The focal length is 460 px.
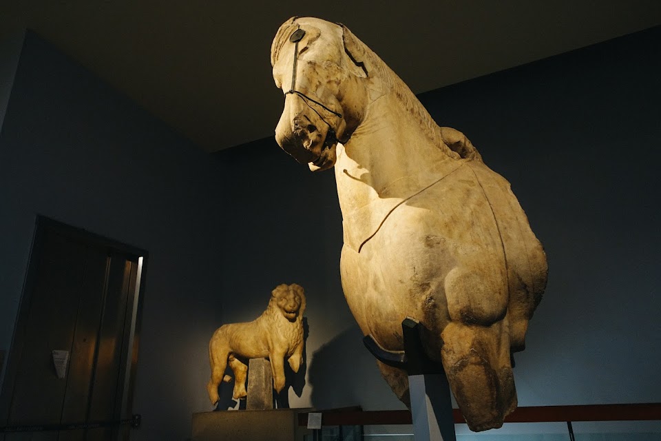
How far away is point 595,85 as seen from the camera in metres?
3.24

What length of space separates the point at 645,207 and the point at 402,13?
76.1 inches

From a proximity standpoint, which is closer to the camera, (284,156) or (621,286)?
(621,286)

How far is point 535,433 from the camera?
104 inches

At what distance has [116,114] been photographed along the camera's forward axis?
3.41 meters

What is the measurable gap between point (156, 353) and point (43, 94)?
1.86m

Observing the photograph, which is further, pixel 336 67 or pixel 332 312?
pixel 332 312

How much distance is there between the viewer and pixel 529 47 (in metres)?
3.11

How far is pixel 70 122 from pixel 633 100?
372cm

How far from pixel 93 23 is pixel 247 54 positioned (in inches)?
37.5

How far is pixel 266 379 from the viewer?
3066 mm

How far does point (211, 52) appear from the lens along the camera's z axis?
3152 mm

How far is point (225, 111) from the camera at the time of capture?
3.79 meters

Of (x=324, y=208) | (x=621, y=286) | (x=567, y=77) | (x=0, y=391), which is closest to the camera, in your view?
(x=0, y=391)

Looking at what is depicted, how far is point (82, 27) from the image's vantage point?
290 centimetres

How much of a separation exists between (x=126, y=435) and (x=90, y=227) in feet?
4.38

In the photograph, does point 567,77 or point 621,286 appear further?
point 567,77

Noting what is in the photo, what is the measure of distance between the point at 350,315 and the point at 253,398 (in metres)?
0.96

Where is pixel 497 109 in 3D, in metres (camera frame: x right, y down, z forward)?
(1.27, -0.84, 3.53)

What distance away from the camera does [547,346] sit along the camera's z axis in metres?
2.89

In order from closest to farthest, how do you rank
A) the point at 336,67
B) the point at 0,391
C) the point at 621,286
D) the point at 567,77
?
1. the point at 336,67
2. the point at 0,391
3. the point at 621,286
4. the point at 567,77

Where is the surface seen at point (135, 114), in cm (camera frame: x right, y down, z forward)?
(-151, -82, 361)

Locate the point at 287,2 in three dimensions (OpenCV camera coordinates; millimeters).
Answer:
(-255, -1293, 2754)
